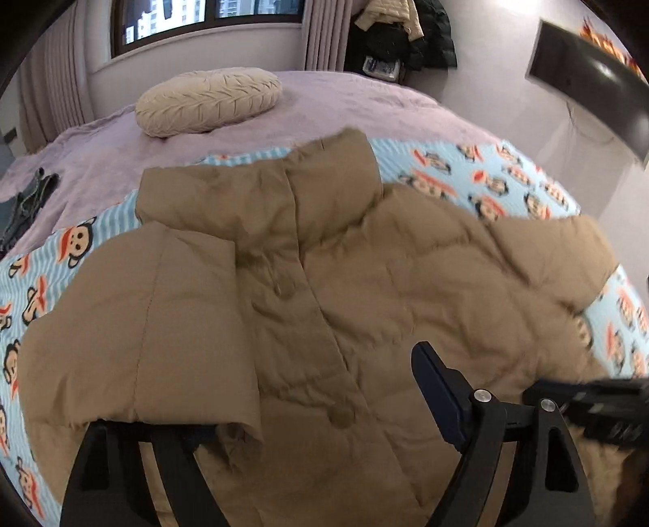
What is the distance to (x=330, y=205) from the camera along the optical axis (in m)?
0.19

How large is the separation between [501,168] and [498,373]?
1.439 feet

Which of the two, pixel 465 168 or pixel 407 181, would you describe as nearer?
pixel 407 181

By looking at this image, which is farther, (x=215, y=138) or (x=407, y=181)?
(x=215, y=138)

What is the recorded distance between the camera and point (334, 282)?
185mm

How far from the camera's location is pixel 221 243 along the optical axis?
6.10 inches

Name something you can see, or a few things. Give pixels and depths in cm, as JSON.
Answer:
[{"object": "lilac bedspread", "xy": [365, 101], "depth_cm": 57.6}, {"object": "tan jacket", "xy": [365, 283], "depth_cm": 18.7}, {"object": "blue striped monkey blanket", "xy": [506, 182], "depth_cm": 35.5}, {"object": "cream pillow", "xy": [209, 101], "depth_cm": 34.4}]

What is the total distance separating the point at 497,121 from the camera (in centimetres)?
93.9

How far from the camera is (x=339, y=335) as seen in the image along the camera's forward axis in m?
0.16

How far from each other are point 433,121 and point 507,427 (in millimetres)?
705

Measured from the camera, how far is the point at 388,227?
207 millimetres

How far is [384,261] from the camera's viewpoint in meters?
0.20

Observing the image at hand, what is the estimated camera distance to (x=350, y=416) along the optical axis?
0.13 meters

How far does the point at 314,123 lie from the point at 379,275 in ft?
1.25

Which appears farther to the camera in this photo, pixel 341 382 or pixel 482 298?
pixel 482 298

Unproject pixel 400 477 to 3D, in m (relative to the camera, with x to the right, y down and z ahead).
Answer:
(0.041, 0.112, 0.102)

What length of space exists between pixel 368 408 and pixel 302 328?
0.07 meters

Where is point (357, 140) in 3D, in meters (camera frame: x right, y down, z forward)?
(0.029, -0.131, 0.213)
